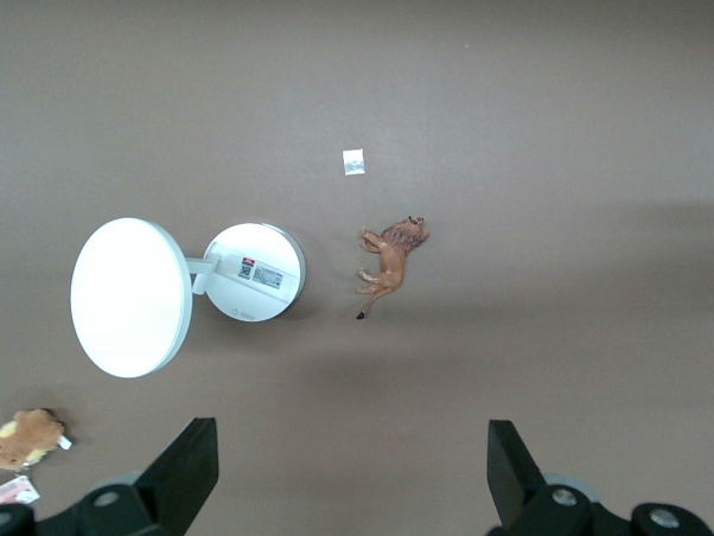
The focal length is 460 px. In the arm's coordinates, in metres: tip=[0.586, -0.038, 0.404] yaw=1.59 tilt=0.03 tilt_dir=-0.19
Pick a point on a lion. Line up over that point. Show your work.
Lion: pixel (407, 234)
Spot straight below the gripper: (377, 268)
Error right in the picture ≈ 0.037 m
Error up in the picture ≈ 0.043 m
Picture right, in the arm's axes = (cos(yaw), sin(yaw)) = (cos(1.59), sin(1.59)) = (-0.019, 1.000)
Picture up, in the arm's axes = (-sin(yaw), cos(yaw)) = (-1.000, -0.019)
Move = error right × picture right + error up × picture up = 0.037 × (-0.019, 1.000) + 0.043 × (-1.000, -0.019) = (-0.044, 0.036) m
Goal = tip + move = (0.586, -0.038) + (-0.044, 0.036) = (0.542, -0.002) m
Distance to move = √((-0.044)² + 0.036²) = 0.057 m
Lined up before moving (within 0.02 m)? 0.057 ≥ 0.02, so no
